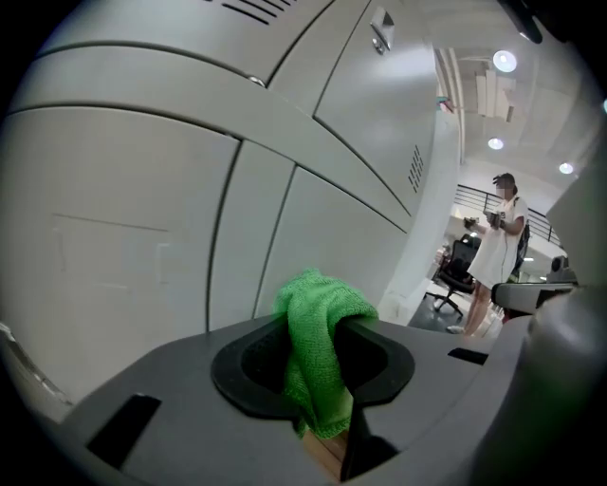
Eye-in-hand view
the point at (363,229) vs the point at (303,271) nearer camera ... The point at (303,271)
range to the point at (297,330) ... 0.078m
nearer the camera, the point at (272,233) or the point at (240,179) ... The point at (240,179)
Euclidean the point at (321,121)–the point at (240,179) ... 0.061m
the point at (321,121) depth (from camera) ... 0.071m
